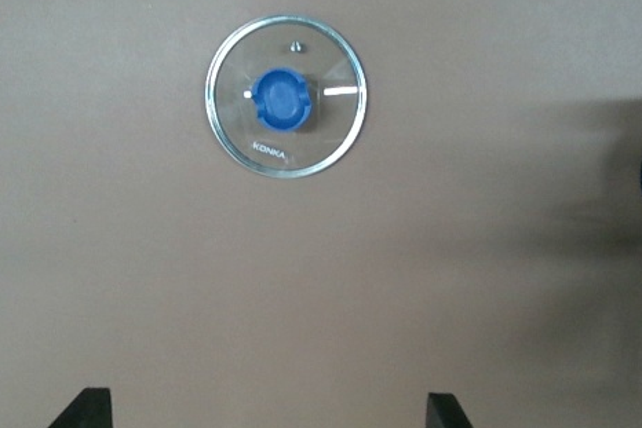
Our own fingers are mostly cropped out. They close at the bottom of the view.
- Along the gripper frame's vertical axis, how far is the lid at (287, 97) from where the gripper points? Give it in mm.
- 153 mm up.
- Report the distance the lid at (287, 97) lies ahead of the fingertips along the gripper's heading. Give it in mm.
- 375 mm.
